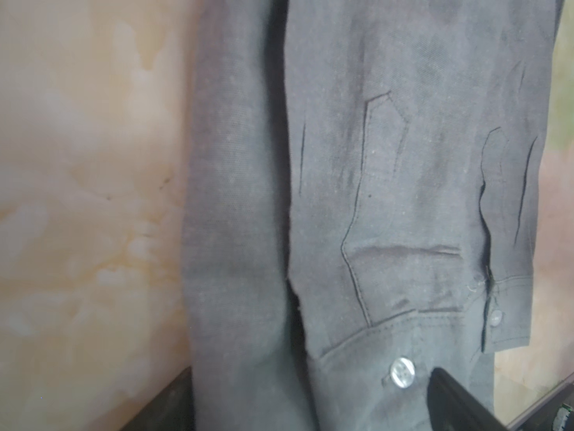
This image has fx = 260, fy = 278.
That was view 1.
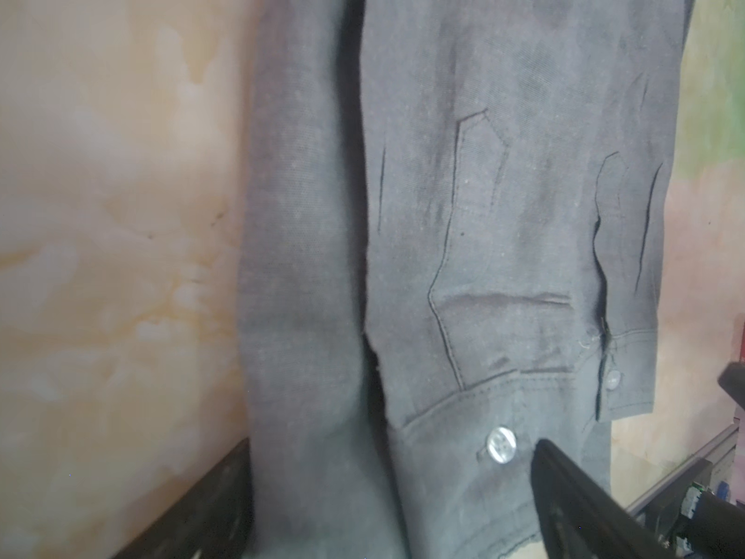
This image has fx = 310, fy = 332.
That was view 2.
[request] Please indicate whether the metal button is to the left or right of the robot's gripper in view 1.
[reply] right
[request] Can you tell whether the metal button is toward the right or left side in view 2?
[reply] right
